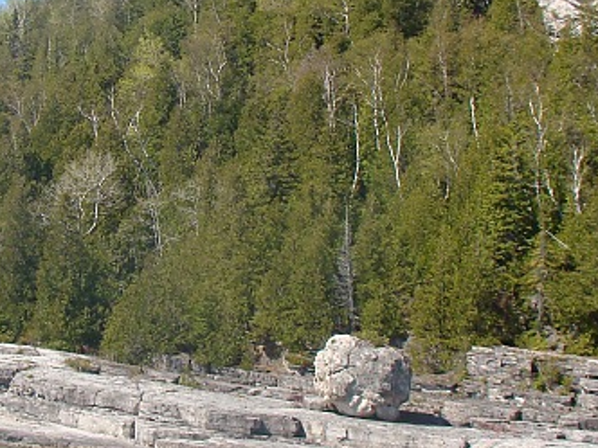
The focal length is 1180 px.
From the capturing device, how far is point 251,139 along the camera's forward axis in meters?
76.4

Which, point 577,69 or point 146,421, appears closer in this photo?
point 146,421

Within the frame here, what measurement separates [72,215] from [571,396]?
124ft

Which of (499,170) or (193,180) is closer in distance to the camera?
(499,170)

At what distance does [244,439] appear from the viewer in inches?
2005

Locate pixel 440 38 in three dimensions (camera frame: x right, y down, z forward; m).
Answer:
(8.95, -11.82, 75.60)

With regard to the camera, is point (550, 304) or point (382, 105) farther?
point (382, 105)

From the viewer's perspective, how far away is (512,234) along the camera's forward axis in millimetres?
60029

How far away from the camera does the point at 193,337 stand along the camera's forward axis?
6582cm

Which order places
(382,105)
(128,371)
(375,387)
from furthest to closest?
1. (382,105)
2. (128,371)
3. (375,387)

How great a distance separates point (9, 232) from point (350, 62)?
983 inches

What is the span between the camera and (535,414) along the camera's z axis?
53.4 metres

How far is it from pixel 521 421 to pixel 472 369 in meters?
4.13

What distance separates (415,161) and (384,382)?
19.9 meters

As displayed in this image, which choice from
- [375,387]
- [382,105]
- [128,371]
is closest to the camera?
[375,387]

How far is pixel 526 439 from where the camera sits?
49.8 metres

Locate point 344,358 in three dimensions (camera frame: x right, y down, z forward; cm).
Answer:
(200, 599, 5287)

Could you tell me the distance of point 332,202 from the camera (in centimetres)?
6714

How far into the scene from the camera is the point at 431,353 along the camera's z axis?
193ft

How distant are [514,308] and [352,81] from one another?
23079mm

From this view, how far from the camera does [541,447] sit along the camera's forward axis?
4856cm

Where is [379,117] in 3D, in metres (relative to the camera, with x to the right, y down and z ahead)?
(4.97, -6.65, 74.13)

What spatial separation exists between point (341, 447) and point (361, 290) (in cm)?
1403
